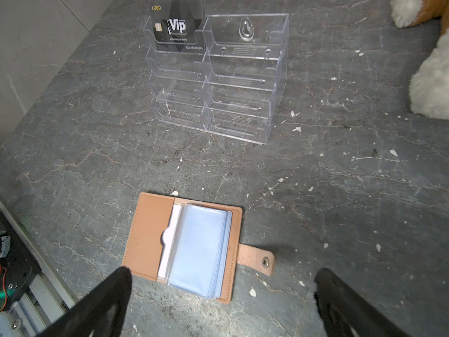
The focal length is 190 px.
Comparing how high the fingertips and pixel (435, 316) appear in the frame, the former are higher.
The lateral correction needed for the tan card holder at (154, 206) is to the left.
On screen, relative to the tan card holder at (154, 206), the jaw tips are lower.
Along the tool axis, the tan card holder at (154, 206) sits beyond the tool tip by 163 millimeters.
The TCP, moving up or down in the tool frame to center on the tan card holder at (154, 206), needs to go 84 millimeters down.
